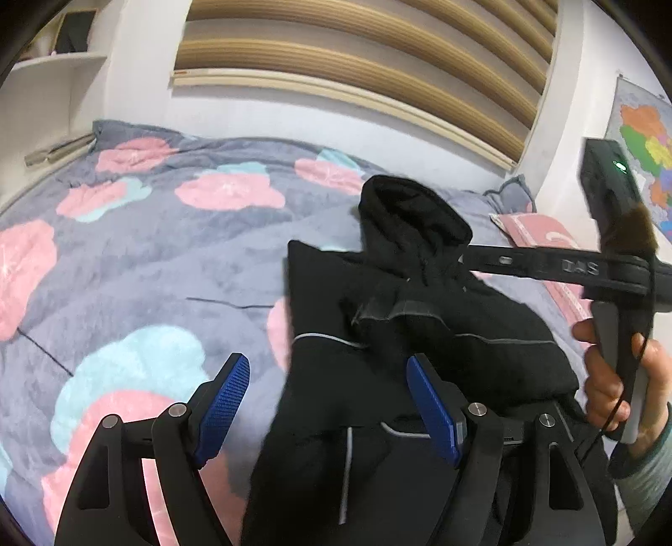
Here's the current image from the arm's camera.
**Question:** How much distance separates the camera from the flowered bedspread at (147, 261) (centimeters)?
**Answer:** 30 centimeters

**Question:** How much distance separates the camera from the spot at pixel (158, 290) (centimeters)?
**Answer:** 27 centimeters

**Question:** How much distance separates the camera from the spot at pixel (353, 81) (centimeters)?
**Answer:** 64 centimeters

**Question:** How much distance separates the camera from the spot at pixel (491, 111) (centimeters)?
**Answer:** 72 centimeters

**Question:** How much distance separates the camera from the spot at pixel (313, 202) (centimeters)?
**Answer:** 57 centimeters

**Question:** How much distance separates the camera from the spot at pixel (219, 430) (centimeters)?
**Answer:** 7 centimeters

